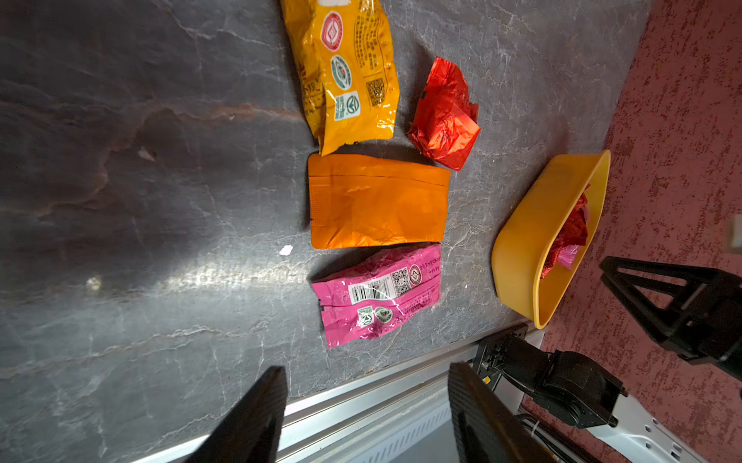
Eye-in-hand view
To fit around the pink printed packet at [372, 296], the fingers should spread 5.5 cm.
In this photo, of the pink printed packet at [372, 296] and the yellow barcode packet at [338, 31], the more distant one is the pink printed packet.
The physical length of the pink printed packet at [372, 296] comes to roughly 10.2 cm.
